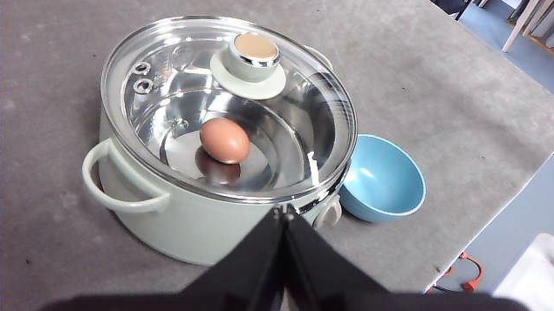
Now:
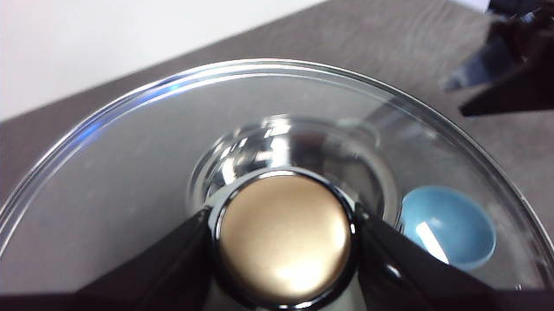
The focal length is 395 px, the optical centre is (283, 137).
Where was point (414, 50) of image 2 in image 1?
[356, 10]
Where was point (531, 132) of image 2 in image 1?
[450, 108]
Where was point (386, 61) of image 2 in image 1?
[328, 13]
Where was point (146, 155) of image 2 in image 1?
out of view
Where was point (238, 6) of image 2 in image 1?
out of view
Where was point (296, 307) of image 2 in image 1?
moved
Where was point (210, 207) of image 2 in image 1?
moved
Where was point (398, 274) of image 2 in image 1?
on the gripper
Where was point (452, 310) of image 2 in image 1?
on the gripper
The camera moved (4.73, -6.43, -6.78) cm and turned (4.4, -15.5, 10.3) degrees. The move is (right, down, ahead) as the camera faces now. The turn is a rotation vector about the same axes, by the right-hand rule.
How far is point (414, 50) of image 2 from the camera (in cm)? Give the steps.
In image 1: (356, 10)
Lens distortion: small
Without the rotation = (356, 10) rotated by (-4.4, 15.5, -10.3) degrees = (448, 12)
Disparity in y = 12 - 50 = -38 px
Pixels from centre = 12 - 137 = -125 px
Depth = (focal length * move down - pixels from centre * move ahead) / disparity = (395 * (-6.43) - (-125) * (-6.78)) / (-38) = (-2539.85 - 847.5) / (-38) = -3387.35 / (-38) = 89.1 cm
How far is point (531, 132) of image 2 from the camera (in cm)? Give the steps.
In image 1: (450, 108)
Lens distortion: small
Without the rotation = (450, 108) rotated by (-4.4, 15.5, -10.3) degrees = (587, 91)
Disparity in x = 587 - 531 = 56 px
Pixels from centre = 587 - 283 = 304 px
Depth = (focal length * move right - pixels from centre * move ahead) / disparity = (395 * 4.73 - 304 * (-6.78)) / 56 = (1868.35 - (-2061.12)) / 56 = 3929.47 / 56 = 70.2 cm
